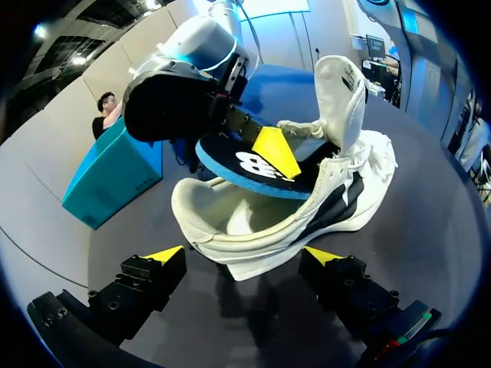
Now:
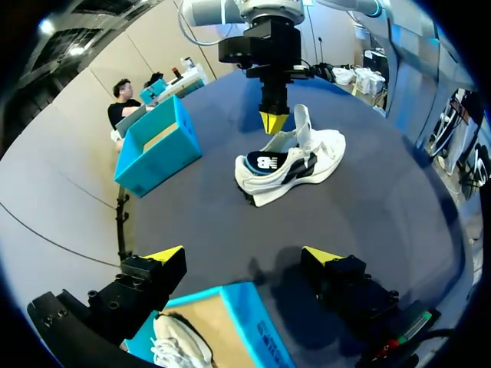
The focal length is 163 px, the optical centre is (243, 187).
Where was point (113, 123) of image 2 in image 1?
[96, 137]
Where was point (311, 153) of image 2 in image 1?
[355, 173]
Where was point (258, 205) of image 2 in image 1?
[237, 278]
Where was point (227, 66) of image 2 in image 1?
hidden
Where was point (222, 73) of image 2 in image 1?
hidden
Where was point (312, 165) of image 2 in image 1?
[355, 197]
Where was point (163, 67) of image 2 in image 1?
hidden
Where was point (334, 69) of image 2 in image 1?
hidden
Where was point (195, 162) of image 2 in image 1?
[153, 187]
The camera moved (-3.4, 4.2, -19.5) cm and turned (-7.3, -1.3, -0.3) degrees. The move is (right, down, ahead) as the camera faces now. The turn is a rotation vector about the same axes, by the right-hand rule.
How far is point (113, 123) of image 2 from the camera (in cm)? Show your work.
Match in image 1: (96, 137)
Lens distortion: too large to triangulate
Estimated depth ≈ 123.1 cm
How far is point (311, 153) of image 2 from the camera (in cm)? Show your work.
Match in image 1: (355, 173)
Lens distortion: too large to triangulate
Estimated depth ≈ 31.7 cm
